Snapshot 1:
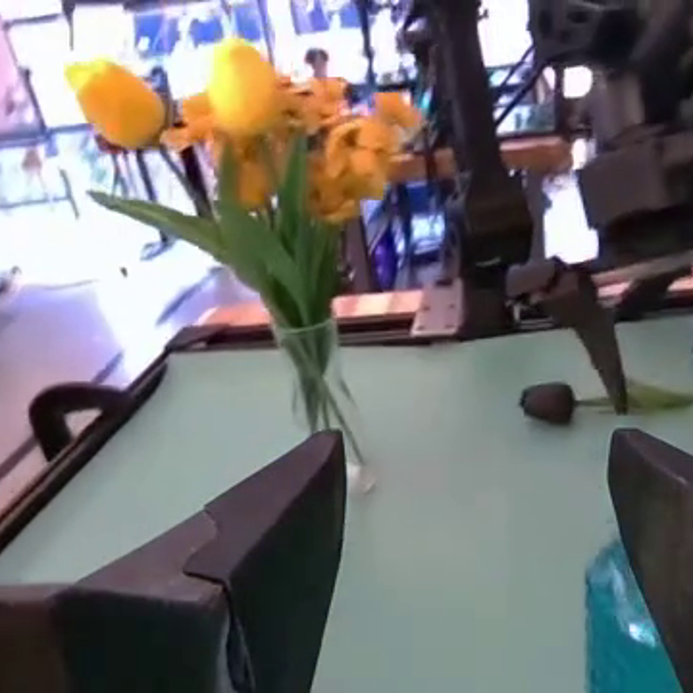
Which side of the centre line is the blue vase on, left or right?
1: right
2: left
1
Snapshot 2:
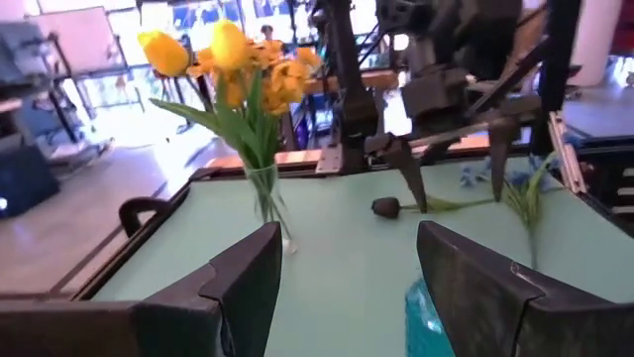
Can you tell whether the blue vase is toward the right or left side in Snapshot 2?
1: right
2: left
1
